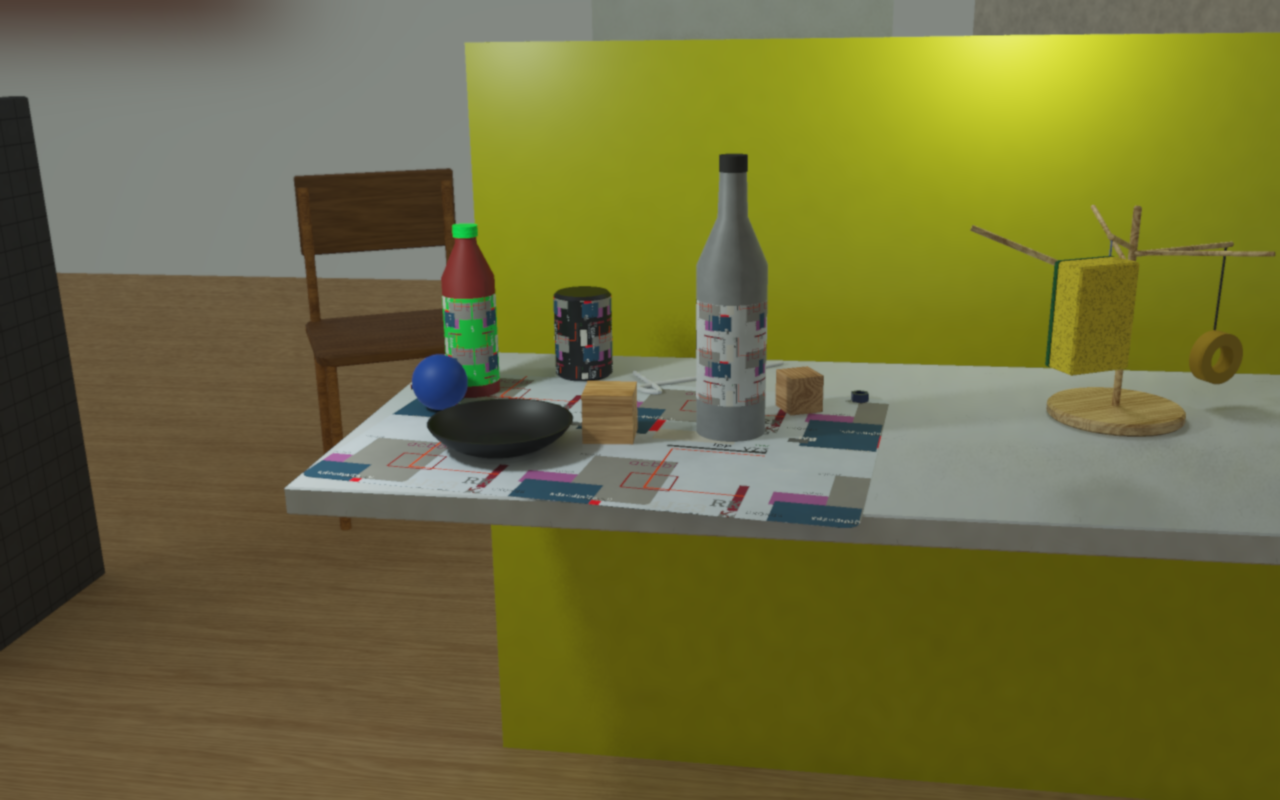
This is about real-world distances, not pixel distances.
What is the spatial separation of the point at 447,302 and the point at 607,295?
20.4cm

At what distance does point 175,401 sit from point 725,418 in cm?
328.0

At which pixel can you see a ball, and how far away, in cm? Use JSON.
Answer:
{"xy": [439, 382], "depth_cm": 135.0}

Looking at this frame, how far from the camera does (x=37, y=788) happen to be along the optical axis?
1.965 m

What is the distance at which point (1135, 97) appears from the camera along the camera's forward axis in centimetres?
159.2

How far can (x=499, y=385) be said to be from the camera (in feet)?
4.779

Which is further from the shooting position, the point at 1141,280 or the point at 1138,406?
the point at 1141,280

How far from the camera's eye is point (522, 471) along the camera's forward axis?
1188 millimetres

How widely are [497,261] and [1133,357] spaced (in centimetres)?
95.0

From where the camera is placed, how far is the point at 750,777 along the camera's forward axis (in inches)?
77.53

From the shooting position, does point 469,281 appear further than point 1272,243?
No

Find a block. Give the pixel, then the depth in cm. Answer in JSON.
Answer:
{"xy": [799, 390], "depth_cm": 134.3}

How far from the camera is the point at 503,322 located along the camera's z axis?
5.995 feet

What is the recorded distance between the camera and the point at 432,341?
2962mm

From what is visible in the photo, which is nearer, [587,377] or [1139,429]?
[1139,429]

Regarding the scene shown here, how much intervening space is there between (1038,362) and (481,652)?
1257 mm

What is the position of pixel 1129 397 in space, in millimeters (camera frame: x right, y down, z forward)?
(565, -3, 1354)

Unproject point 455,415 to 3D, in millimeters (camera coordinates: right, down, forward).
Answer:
(-204, 17, 1293)

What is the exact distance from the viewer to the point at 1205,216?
162.3cm
